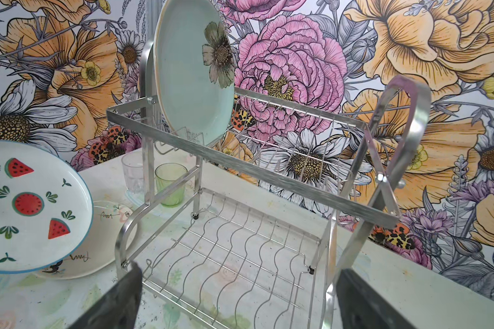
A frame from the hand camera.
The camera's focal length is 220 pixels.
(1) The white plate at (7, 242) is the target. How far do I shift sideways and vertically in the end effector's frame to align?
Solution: 34.6 centimetres left, 16.7 centimetres down.
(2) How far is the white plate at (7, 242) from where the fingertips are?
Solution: Approximately 42.6 centimetres.
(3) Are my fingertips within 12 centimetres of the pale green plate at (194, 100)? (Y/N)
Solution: N
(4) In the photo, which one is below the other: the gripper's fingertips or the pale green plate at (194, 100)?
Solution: The gripper's fingertips.
